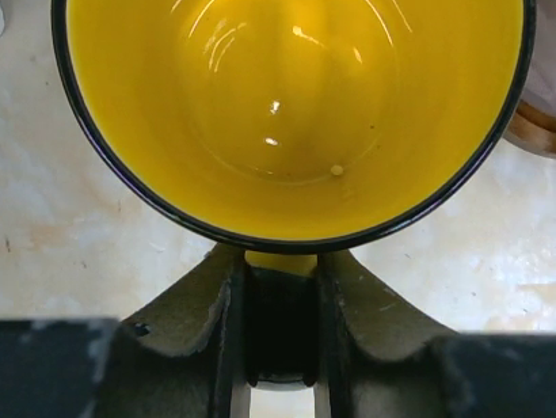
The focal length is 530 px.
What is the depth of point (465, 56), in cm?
11.3
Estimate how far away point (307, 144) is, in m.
0.15
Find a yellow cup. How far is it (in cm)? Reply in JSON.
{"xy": [293, 15], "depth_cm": 15.2}
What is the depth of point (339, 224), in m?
0.10
